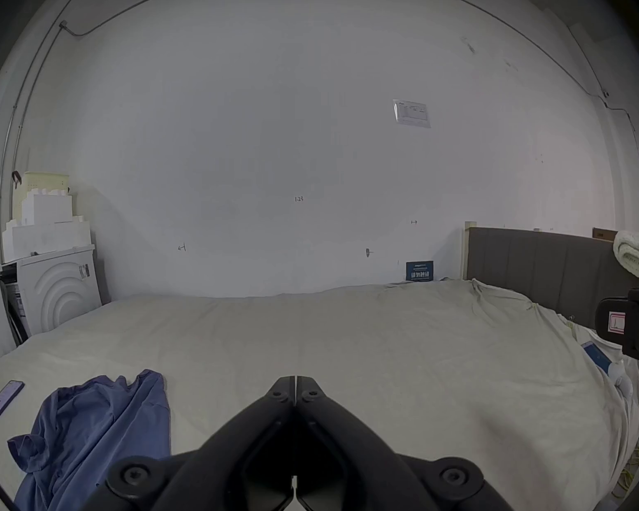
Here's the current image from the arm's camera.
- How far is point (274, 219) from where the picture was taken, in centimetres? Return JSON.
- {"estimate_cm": 113.9}
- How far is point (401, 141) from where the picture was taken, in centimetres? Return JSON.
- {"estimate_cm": 115.5}
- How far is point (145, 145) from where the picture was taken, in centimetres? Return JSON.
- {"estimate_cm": 101.2}
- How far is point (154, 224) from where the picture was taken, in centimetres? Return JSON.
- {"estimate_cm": 107.4}
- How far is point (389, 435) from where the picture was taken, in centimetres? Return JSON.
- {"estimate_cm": 28.3}
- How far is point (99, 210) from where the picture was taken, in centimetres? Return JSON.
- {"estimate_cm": 101.6}
